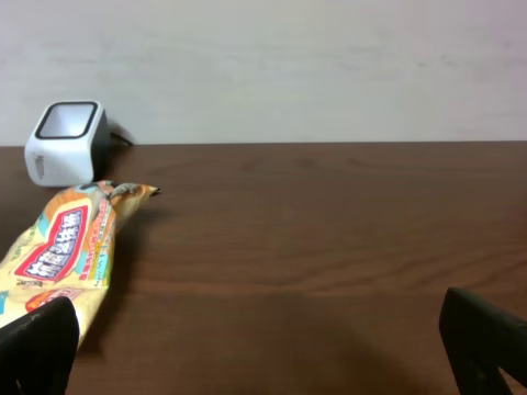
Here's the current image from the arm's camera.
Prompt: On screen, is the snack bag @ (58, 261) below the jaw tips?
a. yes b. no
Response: b

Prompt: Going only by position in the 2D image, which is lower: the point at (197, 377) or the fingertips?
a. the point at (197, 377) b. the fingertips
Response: a

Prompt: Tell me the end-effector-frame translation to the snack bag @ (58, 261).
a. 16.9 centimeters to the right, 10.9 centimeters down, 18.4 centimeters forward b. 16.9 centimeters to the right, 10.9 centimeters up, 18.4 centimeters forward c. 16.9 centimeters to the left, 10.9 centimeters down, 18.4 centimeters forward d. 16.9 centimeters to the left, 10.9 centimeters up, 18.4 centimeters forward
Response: c

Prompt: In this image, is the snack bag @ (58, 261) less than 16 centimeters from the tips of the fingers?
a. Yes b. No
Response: b

